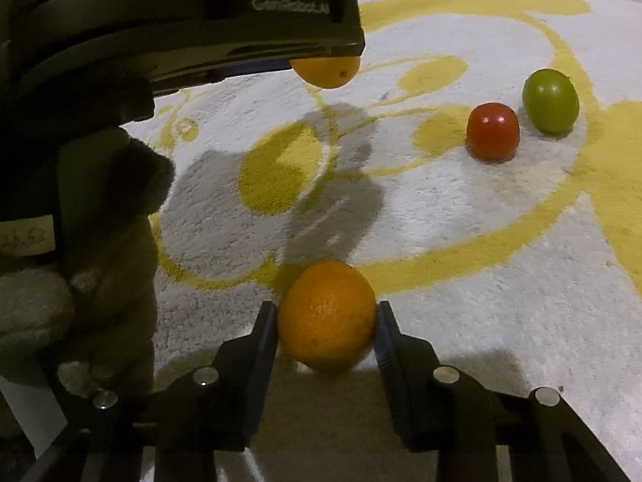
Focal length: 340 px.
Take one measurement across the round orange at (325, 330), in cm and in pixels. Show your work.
Real size: about 4.1 cm
Endpoints: (320, 372), (334, 259)
Apparent size = sqrt((334 - 320)^2 + (372 - 259)^2) = 114 px
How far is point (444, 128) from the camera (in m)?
0.178
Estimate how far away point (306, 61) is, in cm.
15.2
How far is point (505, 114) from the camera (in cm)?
14.0
